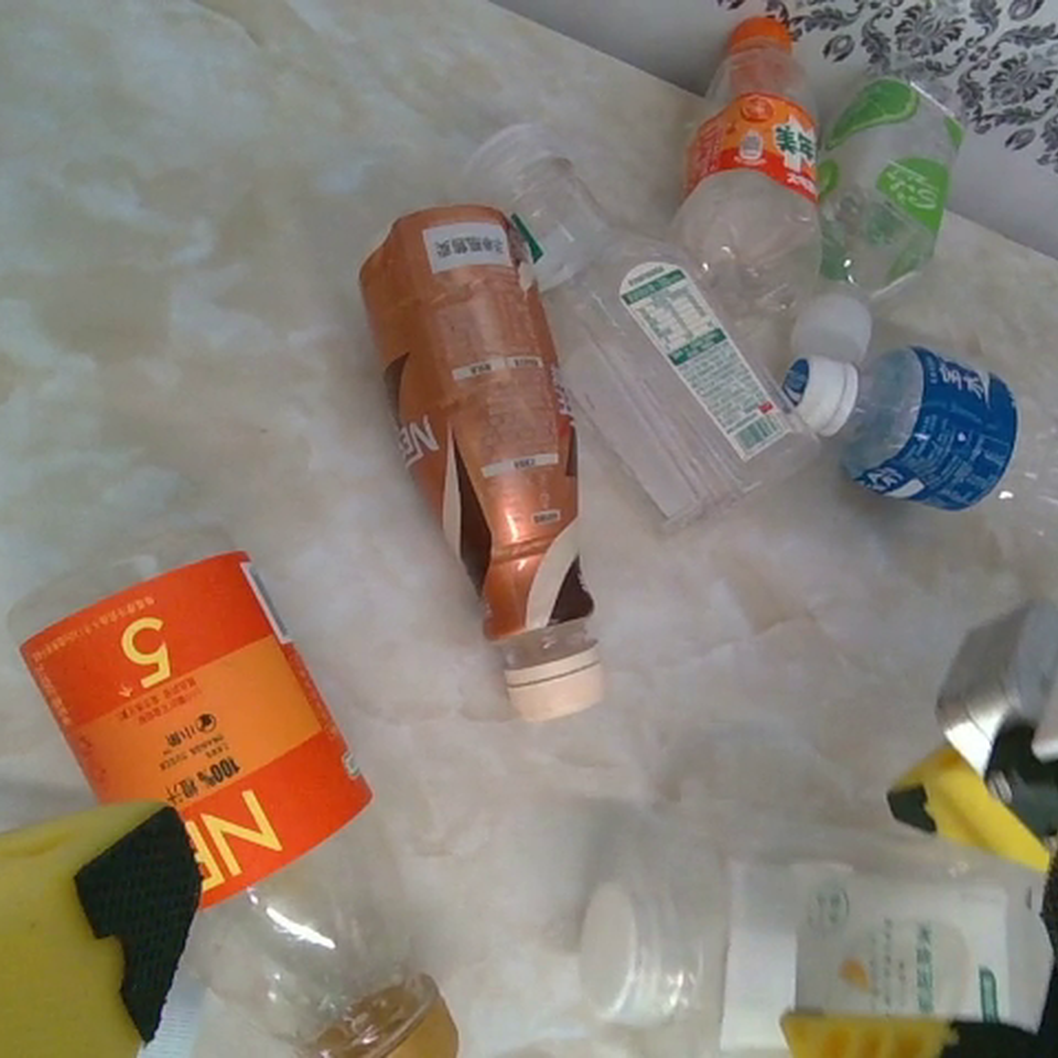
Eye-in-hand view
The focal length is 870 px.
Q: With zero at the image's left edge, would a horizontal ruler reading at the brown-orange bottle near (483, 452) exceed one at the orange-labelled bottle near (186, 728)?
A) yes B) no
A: A
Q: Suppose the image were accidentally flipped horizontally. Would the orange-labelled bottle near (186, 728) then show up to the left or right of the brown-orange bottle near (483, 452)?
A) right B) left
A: A
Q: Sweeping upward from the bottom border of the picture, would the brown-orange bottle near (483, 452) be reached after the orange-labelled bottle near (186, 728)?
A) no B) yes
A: B
